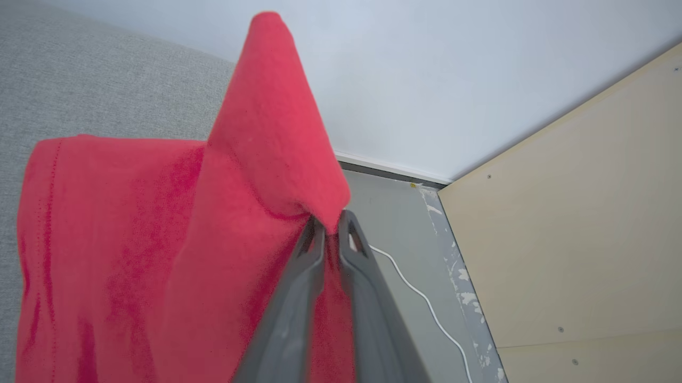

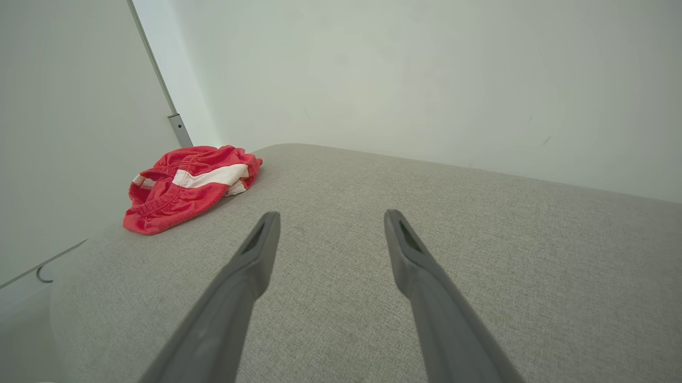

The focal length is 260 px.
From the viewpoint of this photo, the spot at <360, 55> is 57.9cm away.
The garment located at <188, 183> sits 38.5cm from the camera.
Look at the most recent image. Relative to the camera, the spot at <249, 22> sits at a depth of 71.6cm.
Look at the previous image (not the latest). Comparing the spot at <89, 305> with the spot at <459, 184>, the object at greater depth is the spot at <459, 184>.
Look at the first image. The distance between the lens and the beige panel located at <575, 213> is 69.8cm.
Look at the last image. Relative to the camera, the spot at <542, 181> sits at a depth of 31.7cm.
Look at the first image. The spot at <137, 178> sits 16.0cm from the camera.
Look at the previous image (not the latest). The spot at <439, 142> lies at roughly 80.4cm from the camera.
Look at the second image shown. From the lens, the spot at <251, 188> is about 40.2cm away.
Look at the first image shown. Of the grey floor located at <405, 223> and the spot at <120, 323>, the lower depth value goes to the spot at <120, 323>.
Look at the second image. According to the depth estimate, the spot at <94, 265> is 33.2cm from the camera.
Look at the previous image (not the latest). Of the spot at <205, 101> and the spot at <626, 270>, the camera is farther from the spot at <626, 270>.
